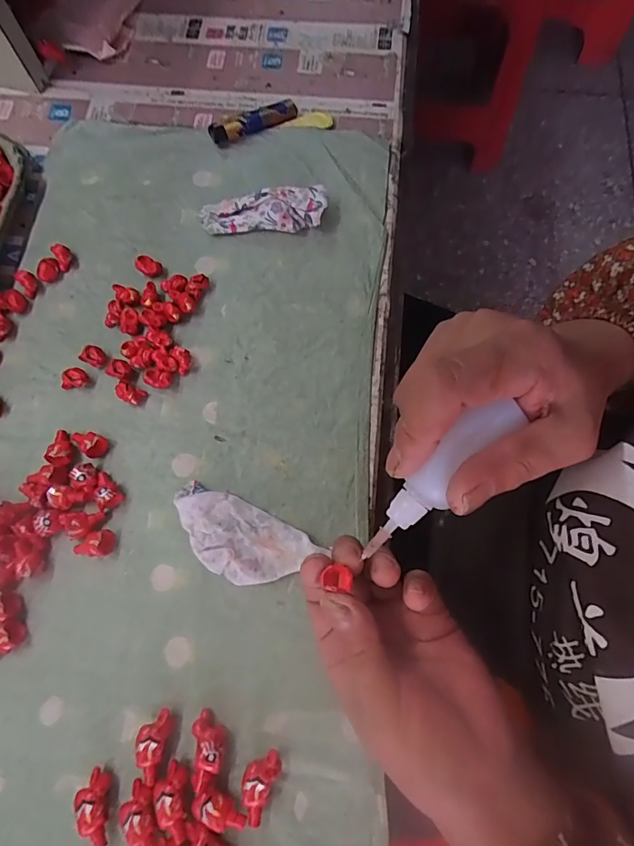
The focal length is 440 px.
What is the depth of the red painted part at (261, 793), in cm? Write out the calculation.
Opposite edges: (278, 752), (247, 825)
Real size ≈ 4.6 cm
Size in pixels = √((278 − 247)² + (825 − 752)²) = 79 px
Depth = focal length × real size ÷ size in pixels = 440 × 4.6 ÷ 79 = 25.6 cm
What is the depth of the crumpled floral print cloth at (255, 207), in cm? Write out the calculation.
Opposite edges: (200, 214), (327, 207)
Real size ≈ 10.6 cm
Size in pixels = √((327 − 200)² + (214 − 207)²) = 127 px
Depth = focal length × real size ÷ size in pixels = 440 × 10.6 ÷ 127 = 36.7 cm
